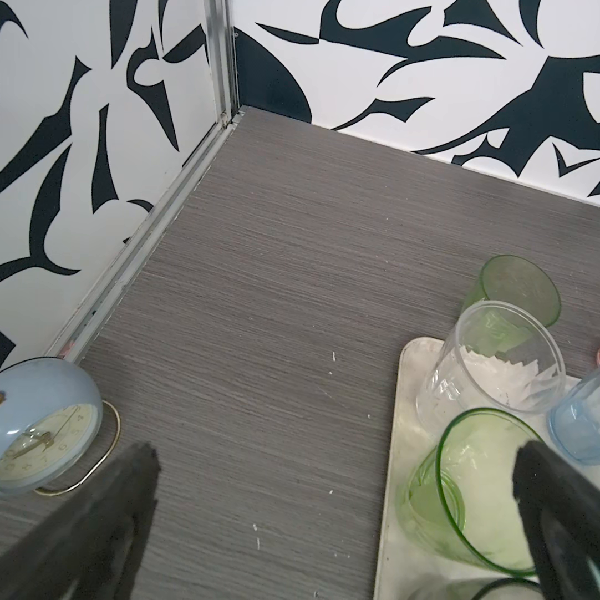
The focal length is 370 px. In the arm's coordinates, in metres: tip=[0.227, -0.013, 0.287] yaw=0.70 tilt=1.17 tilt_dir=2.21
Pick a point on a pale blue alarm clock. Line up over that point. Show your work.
Pale blue alarm clock: at (29, 436)
Spot straight below the gripper: (282, 548)
Gap right in the image ≈ -0.185 m
Gap up in the image ≈ 0.055 m
Image right, in the arm's axes = (cos(yaw), sin(yaw)) = (cos(0.70), sin(0.70)) = (0.765, 0.644)
Image up, in the arm's axes = (-sin(yaw), cos(yaw)) = (-0.644, 0.765)
Move = gap right × image right + gap up × image up = -0.185 × (0.765, 0.644) + 0.055 × (-0.644, 0.765) = (-0.177, -0.077) m
New position = tip + move = (0.227, -0.013) + (-0.177, -0.077) = (0.050, -0.090) m
Length of the move = √((-0.177)² + (-0.077)²) = 0.193 m
Already lined up (within 0.02 m)? 0.193 ≥ 0.02, so no
